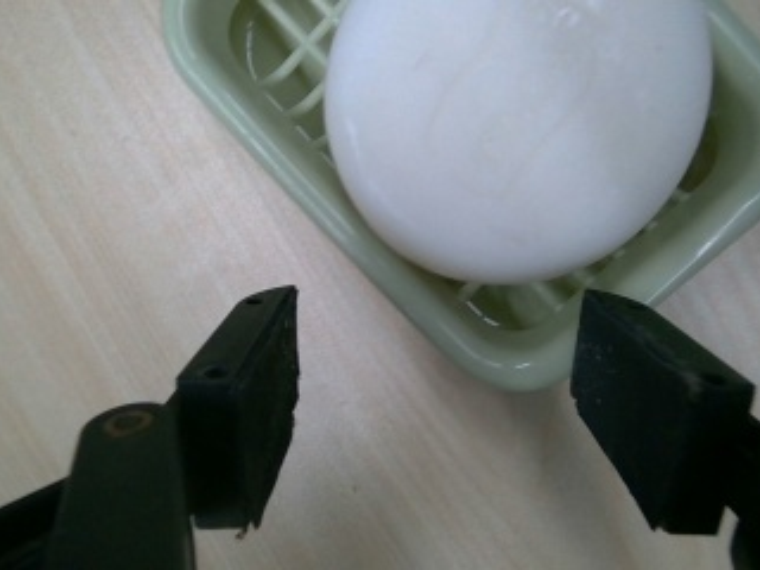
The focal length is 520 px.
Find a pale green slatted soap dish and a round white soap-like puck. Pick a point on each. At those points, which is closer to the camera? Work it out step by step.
Pale green slatted soap dish: pixel (248, 46), depth ≈ 12.7 cm
Round white soap-like puck: pixel (514, 108), depth ≈ 8.2 cm
Depths: 8.2 < 12.7
Closer to the camera: round white soap-like puck
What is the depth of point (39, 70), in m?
0.15
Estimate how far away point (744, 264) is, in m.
0.13
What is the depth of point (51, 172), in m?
0.15
